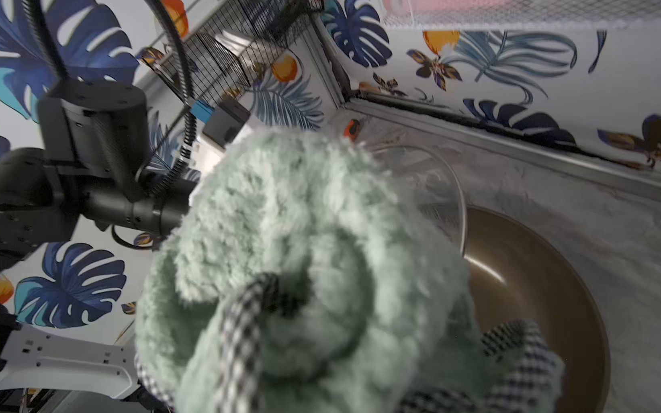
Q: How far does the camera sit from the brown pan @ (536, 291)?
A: 395 mm.
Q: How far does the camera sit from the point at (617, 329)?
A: 381 mm.
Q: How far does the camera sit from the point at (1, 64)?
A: 400 mm.
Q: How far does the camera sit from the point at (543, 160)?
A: 527 mm.
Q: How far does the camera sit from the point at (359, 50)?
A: 697 mm.
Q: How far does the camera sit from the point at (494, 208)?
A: 516 mm.
